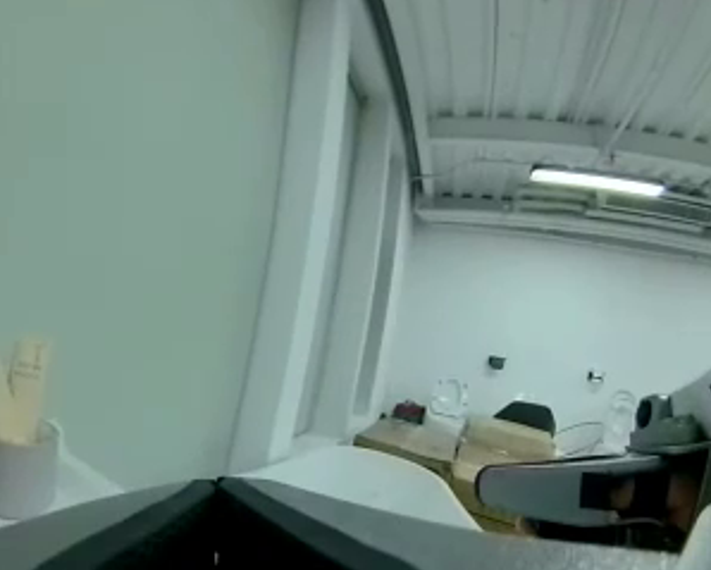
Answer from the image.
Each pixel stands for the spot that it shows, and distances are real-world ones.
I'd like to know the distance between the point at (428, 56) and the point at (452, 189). about 2.06 m
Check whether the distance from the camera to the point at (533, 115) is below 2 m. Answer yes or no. no
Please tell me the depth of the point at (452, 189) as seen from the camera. about 4.36 m
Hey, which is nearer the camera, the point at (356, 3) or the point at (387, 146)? the point at (356, 3)
